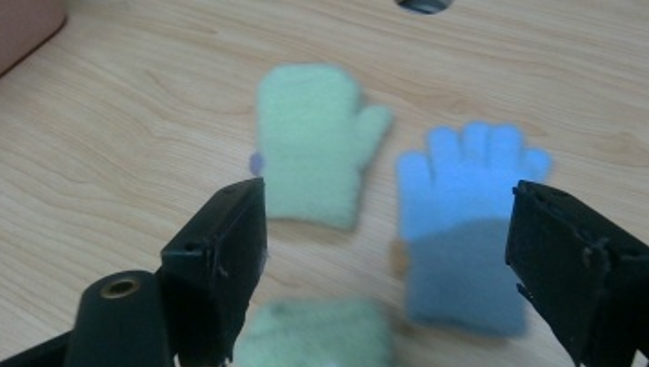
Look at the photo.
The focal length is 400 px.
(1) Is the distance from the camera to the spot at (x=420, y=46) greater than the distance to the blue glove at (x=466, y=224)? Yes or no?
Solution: Yes.
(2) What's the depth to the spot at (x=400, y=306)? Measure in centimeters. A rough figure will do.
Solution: Approx. 20 cm.
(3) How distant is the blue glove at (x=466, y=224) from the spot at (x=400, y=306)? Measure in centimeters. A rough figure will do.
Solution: Approx. 5 cm.
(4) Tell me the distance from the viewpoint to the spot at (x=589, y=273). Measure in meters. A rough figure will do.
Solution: Approx. 0.07 m.
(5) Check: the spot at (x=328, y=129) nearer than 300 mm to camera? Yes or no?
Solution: Yes.
